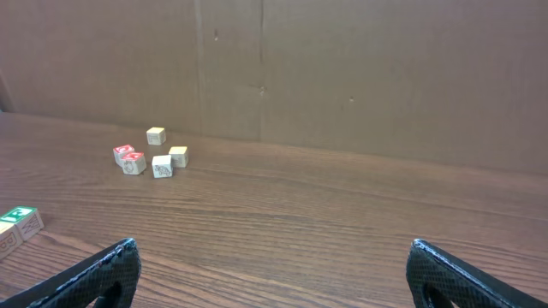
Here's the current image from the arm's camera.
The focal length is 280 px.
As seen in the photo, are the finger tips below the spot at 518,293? No.
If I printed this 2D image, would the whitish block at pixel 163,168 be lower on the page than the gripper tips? No.
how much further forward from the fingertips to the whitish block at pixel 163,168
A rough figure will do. 14 in.
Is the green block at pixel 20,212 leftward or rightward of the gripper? Left.
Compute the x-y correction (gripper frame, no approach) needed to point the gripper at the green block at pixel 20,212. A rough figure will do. 13 in left, then 6 in down.
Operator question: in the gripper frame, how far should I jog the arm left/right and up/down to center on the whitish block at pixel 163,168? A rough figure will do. 8 in left, then 6 in down.
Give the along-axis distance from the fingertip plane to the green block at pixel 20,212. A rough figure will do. 8 in.
